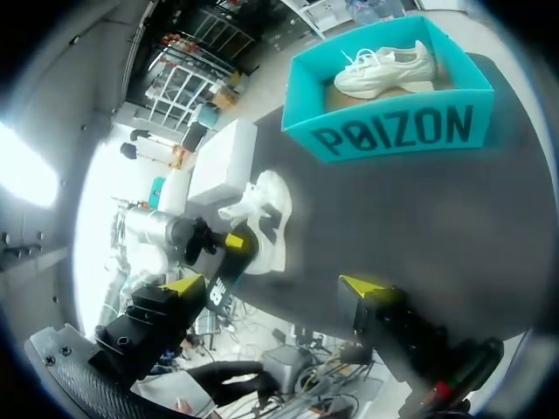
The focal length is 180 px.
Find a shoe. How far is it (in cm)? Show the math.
Location: (265, 205)
Edges: (246, 186), (284, 267)
Size in the image = √((284 − 246)² + (267 − 186)²) = 89 px
Physical size ≈ 23.5 cm
Depth = focal length × physical size / size in the image = 180 × 23.5 / 89 = 47.5 cm
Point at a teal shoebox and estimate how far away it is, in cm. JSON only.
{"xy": [403, 124], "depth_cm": 22.2}
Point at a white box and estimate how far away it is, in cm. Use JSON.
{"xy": [224, 161], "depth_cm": 62.3}
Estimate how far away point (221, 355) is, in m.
1.762
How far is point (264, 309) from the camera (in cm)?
47.9
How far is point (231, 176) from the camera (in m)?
0.598
